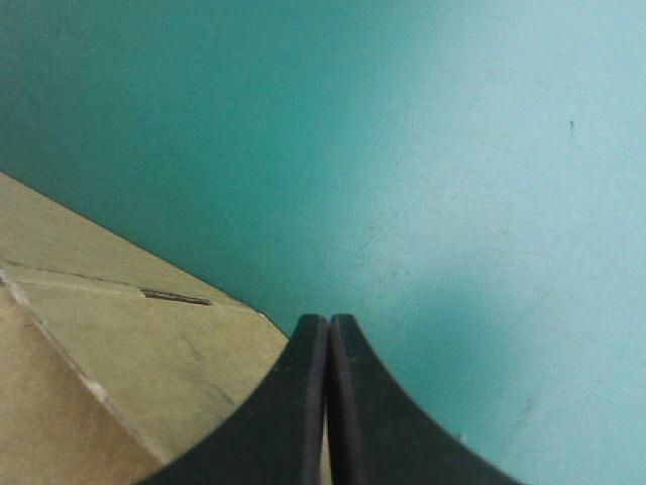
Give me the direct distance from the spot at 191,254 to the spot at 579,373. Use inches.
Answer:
Around 8.6 inches, point to point.
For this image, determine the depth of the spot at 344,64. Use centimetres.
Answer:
Estimated at 29.4 centimetres.
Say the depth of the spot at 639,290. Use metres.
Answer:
Depth: 0.240 metres.
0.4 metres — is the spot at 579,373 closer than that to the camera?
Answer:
yes
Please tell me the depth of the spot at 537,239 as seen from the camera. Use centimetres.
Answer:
The camera is 25.5 centimetres from the spot at 537,239.
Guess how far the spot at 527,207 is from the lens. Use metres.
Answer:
0.258 metres.
